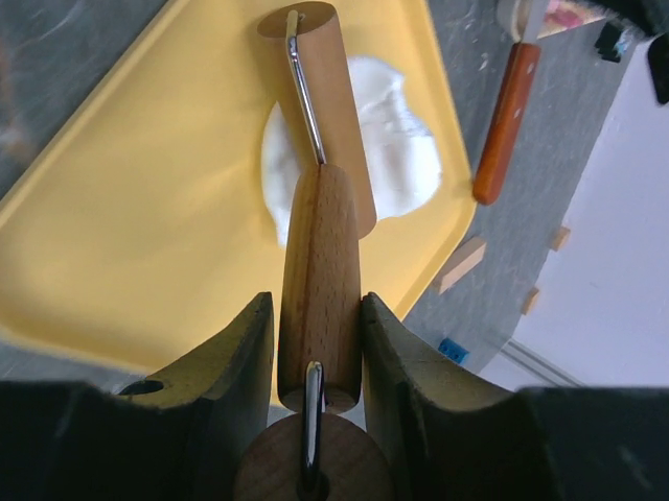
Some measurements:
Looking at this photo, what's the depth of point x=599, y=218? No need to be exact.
~69cm
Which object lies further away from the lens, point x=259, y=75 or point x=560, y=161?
point x=560, y=161
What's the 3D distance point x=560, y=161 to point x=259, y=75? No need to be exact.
~47cm
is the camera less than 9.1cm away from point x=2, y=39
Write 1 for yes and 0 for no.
0
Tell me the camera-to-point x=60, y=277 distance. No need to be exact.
~17cm
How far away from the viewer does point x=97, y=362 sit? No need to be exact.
~20cm
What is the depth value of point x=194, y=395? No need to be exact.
~7cm
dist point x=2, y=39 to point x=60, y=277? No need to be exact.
~8cm
